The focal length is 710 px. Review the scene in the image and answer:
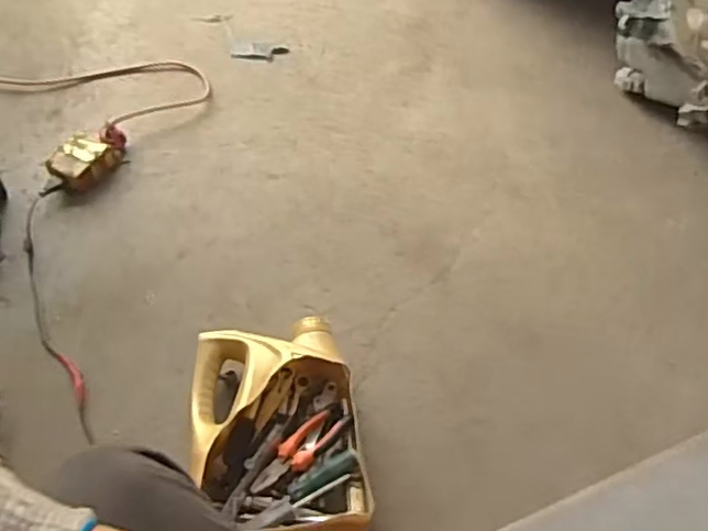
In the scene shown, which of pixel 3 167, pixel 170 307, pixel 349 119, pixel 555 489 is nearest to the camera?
pixel 555 489

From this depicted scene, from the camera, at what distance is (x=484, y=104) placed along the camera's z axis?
4.074 ft

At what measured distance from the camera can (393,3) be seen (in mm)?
1450

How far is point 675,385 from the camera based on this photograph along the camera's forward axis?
0.989 metres

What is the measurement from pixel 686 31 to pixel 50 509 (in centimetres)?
117.0

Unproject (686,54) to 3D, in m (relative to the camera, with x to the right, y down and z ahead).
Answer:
(0.541, -0.339, 1.166)

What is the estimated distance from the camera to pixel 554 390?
3.201 feet

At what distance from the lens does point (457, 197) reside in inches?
46.83

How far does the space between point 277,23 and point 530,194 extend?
1.945ft

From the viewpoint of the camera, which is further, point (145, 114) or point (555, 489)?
point (145, 114)

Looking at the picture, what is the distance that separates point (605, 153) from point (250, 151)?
61.3cm

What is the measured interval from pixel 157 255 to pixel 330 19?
2.038 feet

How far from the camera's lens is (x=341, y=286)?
1.068m

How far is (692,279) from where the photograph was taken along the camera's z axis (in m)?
1.082

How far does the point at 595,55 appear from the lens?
4.545ft

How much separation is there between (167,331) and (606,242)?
0.688m

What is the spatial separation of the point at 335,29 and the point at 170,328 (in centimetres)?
70.1

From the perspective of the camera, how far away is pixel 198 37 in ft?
4.489

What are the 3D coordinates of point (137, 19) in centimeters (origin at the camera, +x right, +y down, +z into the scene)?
(-39.8, -45.2, 138.4)

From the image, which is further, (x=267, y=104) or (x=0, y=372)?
(x=267, y=104)

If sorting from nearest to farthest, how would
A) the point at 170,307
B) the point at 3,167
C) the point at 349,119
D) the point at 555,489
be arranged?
the point at 555,489, the point at 170,307, the point at 3,167, the point at 349,119

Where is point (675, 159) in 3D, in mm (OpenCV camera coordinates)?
(560, -181, 1235)

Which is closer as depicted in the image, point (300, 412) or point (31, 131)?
point (300, 412)
